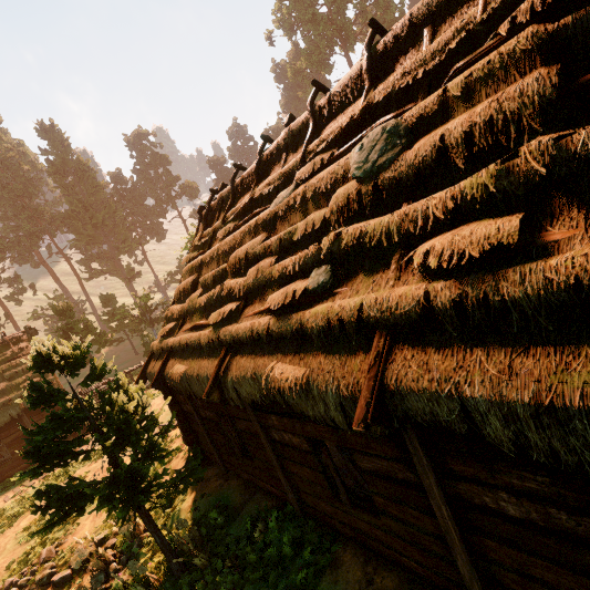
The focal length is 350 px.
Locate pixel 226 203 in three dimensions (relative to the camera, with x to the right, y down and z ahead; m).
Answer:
(-2.14, -2.92, 11.47)

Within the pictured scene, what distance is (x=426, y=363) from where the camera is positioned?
3055mm

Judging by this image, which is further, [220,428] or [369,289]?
[220,428]

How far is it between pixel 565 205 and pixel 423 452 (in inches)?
108

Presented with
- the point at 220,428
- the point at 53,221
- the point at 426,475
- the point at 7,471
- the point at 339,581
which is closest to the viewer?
the point at 426,475

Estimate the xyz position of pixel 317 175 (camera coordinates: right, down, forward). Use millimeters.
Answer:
(409, -2115, 6294)

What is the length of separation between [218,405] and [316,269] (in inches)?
200

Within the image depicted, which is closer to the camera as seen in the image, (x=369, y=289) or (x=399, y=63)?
(x=369, y=289)

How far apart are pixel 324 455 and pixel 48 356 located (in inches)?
238

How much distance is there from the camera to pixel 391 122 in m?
4.65

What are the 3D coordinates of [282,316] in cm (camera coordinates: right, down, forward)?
(-17, 31, 530)

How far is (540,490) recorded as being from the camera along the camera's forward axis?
2925 millimetres

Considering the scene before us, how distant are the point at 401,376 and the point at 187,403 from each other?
9004mm

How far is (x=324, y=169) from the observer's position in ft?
20.1

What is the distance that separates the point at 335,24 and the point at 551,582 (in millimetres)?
65412

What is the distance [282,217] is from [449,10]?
4065mm

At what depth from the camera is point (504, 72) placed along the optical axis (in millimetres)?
3524

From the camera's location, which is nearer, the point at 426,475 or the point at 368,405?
the point at 368,405

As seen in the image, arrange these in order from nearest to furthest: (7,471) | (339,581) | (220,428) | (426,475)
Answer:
(426,475) → (339,581) → (220,428) → (7,471)

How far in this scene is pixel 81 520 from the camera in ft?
42.8

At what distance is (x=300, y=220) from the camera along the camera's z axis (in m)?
6.44

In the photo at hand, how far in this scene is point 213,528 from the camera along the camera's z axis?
8914 mm

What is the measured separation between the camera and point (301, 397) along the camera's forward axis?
181 inches
